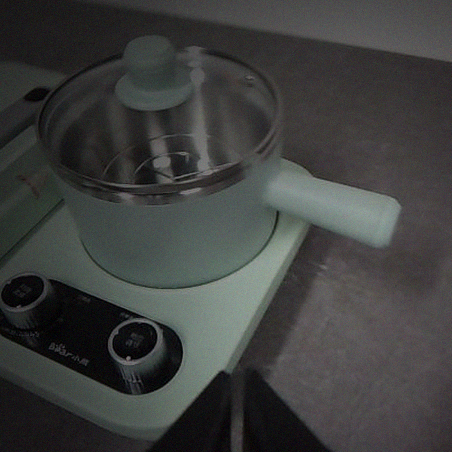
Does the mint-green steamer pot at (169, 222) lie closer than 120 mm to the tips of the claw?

nope

